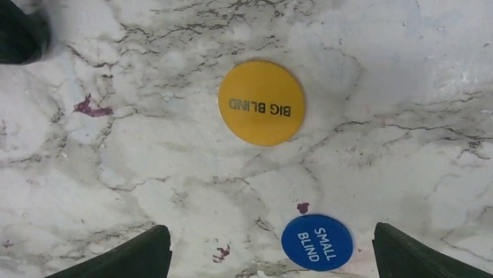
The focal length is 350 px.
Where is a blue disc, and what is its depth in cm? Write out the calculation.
Pixel: (316, 241)
Endpoints: (282, 242), (352, 242)
Size in the image = 352 - 282 = 70 px
True size ≈ 4.8 cm
Distance = focal length * true size / size in the image = 350 * 4.8 / 70 = 24.0 cm
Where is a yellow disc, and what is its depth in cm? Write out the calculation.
Pixel: (261, 104)
Endpoints: (218, 103), (305, 103)
Size in the image = 305 - 218 = 87 px
True size ≈ 4.8 cm
Distance = focal length * true size / size in the image = 350 * 4.8 / 87 = 19.3 cm
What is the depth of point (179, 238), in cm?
26.7
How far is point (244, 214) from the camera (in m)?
0.24
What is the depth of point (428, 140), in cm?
18.3
